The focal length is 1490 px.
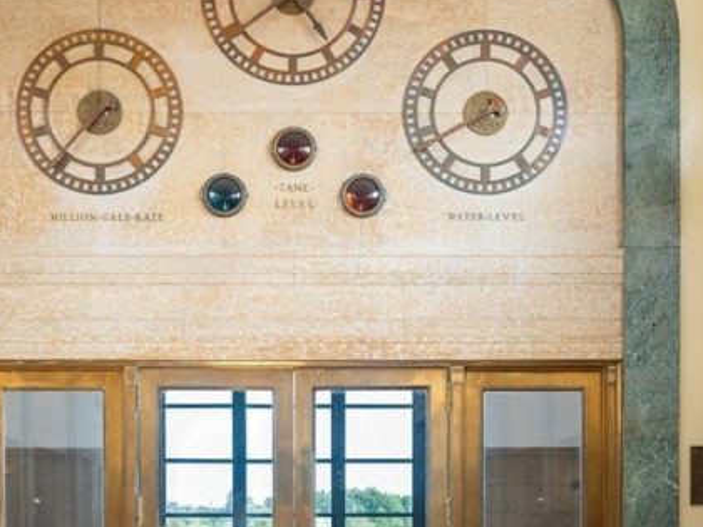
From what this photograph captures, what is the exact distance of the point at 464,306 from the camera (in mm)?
7815

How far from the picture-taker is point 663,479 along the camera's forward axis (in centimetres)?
775

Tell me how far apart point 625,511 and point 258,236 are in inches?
93.8

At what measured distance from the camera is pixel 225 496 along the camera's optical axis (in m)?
7.79

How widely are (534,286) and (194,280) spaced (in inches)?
70.2

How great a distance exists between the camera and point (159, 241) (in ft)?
25.4

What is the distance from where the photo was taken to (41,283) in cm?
770

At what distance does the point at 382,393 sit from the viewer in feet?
25.8

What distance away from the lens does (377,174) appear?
25.7 ft

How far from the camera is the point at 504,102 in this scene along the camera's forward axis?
311 inches

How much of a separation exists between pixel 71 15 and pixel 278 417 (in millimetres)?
2382

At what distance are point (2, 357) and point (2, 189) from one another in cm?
88

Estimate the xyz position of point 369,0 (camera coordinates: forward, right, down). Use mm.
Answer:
(7906, 91, -1385)

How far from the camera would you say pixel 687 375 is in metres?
7.82

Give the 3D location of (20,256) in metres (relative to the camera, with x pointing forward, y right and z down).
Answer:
(7.70, -1.72, -0.03)

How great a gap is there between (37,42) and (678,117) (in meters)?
3.39

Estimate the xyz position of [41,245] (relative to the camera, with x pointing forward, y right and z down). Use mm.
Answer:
(7739, -1625, -96)

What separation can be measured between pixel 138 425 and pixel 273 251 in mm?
1157
